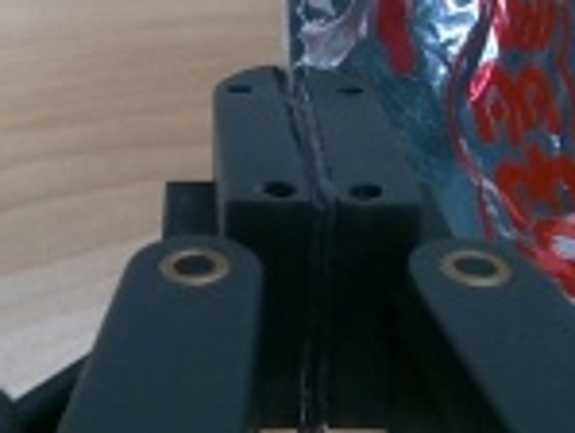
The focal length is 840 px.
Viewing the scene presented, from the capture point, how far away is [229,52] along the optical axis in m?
0.293

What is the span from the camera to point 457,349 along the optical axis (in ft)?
0.230

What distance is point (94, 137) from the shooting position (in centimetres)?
24.9

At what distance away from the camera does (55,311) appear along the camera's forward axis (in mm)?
213

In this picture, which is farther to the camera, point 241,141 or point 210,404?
point 241,141

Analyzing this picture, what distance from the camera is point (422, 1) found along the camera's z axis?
15.4 cm

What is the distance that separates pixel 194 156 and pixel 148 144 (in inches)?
0.59

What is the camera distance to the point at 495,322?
73mm

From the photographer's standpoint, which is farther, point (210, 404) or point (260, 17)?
point (260, 17)

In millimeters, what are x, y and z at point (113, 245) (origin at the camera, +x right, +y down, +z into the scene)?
(-48, 8, 230)

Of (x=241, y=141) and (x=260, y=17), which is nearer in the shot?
(x=241, y=141)

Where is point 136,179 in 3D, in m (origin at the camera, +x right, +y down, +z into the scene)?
(-0.045, -0.011, 0.246)

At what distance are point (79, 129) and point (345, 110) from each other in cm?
15.5

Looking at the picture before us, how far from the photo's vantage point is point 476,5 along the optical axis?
156mm

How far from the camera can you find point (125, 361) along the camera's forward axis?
0.066 m
